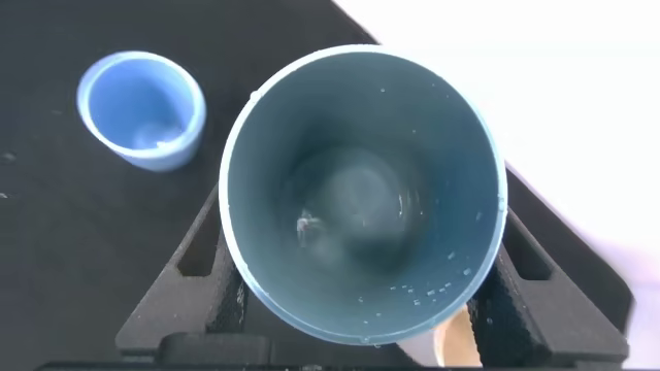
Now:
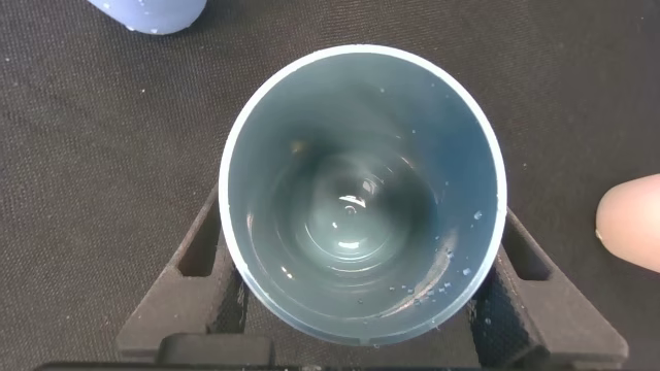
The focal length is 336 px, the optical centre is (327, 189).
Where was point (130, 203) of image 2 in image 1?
[114, 256]
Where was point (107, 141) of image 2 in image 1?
[112, 221]
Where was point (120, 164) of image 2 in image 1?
[115, 234]
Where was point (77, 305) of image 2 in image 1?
[67, 307]
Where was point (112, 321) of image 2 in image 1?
[83, 320]
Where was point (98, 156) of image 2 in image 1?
[105, 227]
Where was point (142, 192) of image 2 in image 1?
[123, 251]
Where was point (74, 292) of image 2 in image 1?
[68, 299]
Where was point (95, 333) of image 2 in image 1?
[71, 325]
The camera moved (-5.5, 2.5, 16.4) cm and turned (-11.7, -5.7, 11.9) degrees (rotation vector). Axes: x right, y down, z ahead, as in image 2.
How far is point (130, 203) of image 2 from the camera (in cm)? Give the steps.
In image 1: (114, 256)
Lens distortion: small
Without the rotation = (114, 256) rotated by (11.7, 5.7, -11.9) degrees = (173, 221)
Disparity in x = 173 - 130 = 43 px
Pixels from centre = 173 - 327 = -154 px
Depth = (focal length · move right - pixels from centre · move ahead) / disparity = (336 · (-5.5) - (-154) · 16.4) / 43 = (-1848 - (-2525.6)) / 43 = 677.6 / 43 = 15.8 cm
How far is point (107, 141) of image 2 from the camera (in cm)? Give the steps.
In image 1: (112, 221)
Lens distortion: small
Without the rotation = (112, 221) rotated by (11.7, 5.7, -11.9) degrees = (162, 190)
Disparity in x = 162 - 107 = 55 px
Pixels from centre = 162 - 327 = -165 px
Depth = (focal length · move right - pixels from centre · move ahead) / disparity = (336 · (-5.5) - (-165) · 16.4) / 55 = (-1848 - (-2706)) / 55 = 858 / 55 = 15.6 cm
